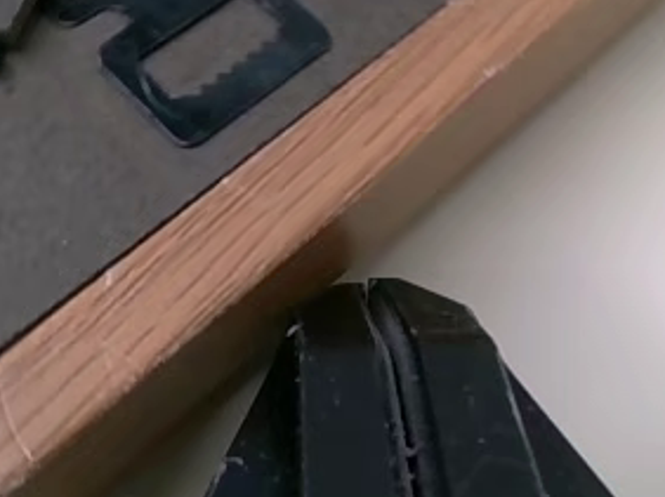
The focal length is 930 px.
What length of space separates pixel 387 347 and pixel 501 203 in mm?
40

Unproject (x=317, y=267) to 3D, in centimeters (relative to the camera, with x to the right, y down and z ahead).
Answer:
(-0.2, 0.2, 9.0)

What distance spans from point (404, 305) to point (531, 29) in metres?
0.032

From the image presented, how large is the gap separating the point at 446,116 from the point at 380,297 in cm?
1.8

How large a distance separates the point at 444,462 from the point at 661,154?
0.066 m

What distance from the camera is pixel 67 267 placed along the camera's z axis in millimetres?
80

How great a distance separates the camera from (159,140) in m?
0.087

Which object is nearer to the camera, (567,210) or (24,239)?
(24,239)

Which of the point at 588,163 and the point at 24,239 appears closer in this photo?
the point at 24,239

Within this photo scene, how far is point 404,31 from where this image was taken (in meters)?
0.094

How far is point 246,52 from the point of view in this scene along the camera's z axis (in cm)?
9.2

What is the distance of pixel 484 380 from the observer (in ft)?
0.238

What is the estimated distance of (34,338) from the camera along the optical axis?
2.99 inches

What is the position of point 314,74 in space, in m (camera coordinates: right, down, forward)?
(-0.002, -0.017, 0.091)

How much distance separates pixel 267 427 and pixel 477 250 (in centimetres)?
4.5

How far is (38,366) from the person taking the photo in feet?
0.245

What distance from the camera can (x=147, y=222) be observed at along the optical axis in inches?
3.24

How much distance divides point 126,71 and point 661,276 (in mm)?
64

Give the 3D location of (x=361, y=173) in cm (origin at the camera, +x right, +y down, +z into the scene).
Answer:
(0.3, -0.7, 8.5)

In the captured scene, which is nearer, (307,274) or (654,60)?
(307,274)

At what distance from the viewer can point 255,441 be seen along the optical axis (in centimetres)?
7.2
